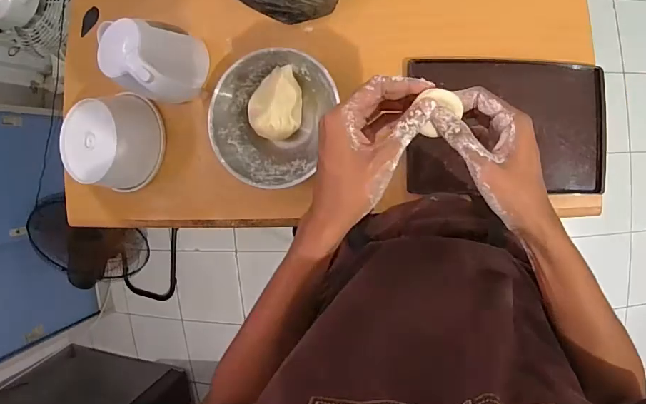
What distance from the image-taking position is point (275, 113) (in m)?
0.760

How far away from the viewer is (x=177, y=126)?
2.833 ft

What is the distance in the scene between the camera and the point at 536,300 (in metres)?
0.395

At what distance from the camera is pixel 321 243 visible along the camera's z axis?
0.366m

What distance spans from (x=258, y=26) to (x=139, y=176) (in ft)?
1.311

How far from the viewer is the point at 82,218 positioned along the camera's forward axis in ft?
3.095

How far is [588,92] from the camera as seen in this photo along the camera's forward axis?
2.240 ft

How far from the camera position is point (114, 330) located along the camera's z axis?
1750 millimetres

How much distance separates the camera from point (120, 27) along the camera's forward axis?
663mm

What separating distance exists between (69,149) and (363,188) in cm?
71.1

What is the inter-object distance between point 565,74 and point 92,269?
162.0 centimetres

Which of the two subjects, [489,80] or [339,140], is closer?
[339,140]

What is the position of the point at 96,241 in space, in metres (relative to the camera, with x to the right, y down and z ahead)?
(-0.860, 0.155, 1.500)

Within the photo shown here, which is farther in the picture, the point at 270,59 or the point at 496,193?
the point at 270,59

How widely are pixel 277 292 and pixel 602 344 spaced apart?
31.2 cm

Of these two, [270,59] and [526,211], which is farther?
[270,59]

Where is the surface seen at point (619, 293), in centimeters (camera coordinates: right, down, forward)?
(107.5, 35.5, 132.6)

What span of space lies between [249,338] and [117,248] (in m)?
1.404

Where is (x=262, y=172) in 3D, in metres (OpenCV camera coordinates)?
(-0.110, -0.053, 0.794)

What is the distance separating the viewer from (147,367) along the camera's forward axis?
67.09 inches

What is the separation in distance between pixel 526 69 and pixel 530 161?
1.562 feet
